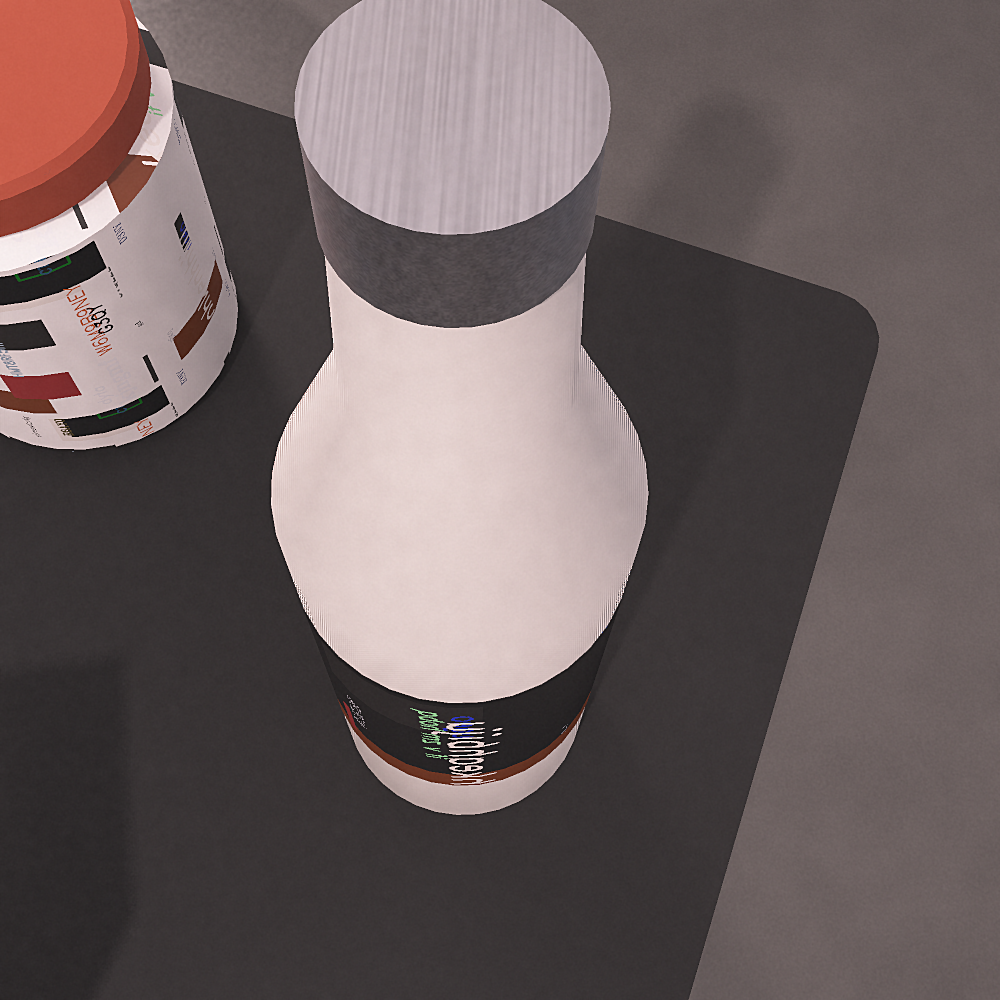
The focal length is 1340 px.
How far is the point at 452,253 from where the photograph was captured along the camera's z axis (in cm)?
12.4

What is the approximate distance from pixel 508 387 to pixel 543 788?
199mm

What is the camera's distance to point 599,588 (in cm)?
20.2

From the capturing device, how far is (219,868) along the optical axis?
0.323 m

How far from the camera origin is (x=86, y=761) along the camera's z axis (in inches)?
13.09

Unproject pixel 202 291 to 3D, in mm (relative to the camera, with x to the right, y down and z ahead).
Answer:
(-75, -52, 336)

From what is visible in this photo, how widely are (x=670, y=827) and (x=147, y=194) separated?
192 millimetres

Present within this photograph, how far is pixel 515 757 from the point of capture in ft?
0.902

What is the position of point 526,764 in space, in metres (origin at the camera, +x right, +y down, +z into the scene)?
(0.006, 0.057, 0.287)

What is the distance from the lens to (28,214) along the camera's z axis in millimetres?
269

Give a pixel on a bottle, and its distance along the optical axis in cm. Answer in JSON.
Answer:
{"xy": [457, 396], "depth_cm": 15.1}

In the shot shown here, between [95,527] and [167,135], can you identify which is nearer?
[167,135]

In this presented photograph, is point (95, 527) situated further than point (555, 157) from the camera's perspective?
Yes

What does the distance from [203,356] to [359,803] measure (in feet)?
0.403

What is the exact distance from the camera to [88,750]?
0.333m

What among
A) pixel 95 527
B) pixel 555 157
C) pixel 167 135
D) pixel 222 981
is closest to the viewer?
pixel 555 157

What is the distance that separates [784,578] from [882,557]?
0.028m

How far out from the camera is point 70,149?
0.869 feet
